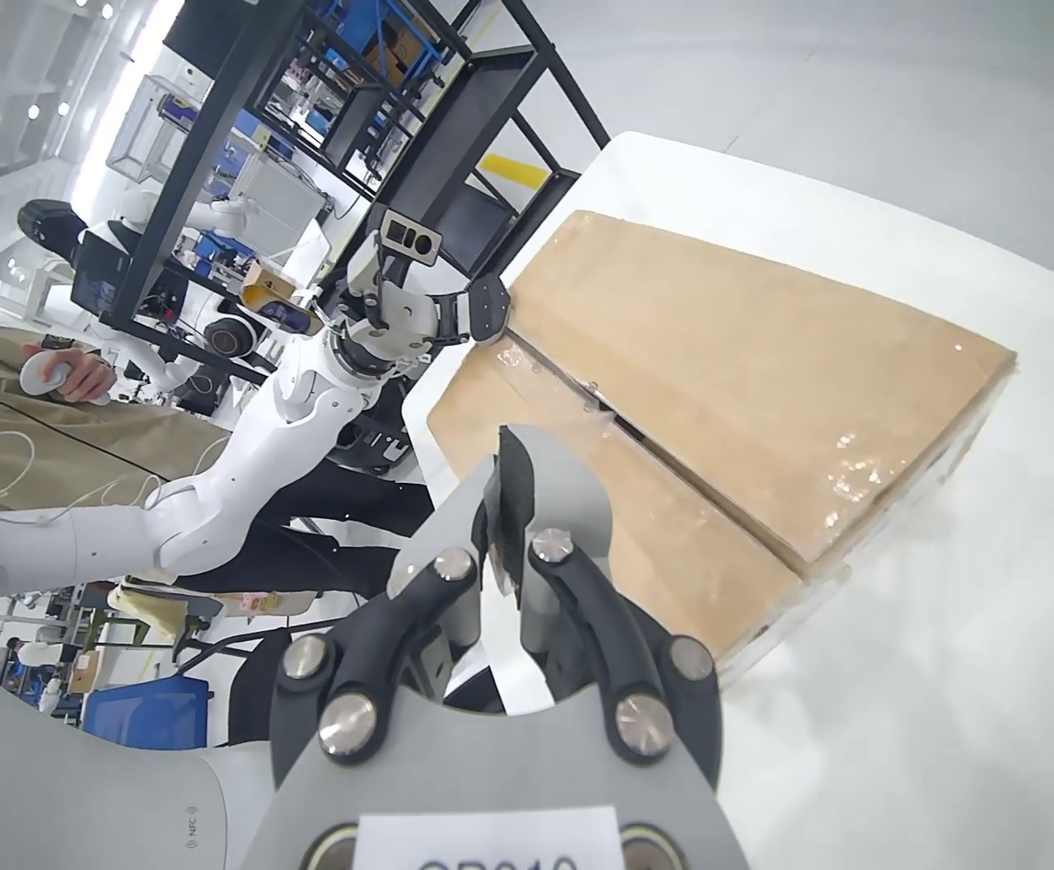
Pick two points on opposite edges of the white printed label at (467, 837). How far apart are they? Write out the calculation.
Actual span ≈ 3.3 cm
Opposite edges: (357, 837), (619, 837)
Span in pixels = 619 − 357 = 262 px
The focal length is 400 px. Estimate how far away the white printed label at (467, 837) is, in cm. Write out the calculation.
Depth = focal length × actual span / span in pixels = 400 × 3.3 / 262 = 5.0 cm
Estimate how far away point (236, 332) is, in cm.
126.9
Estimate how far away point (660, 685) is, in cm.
6.3
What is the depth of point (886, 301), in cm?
17.1
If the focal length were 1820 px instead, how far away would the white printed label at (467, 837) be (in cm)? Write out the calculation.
Depth = focal length × actual span / span in pixels = 1820 × 3.3 / 262 = 22.9 cm
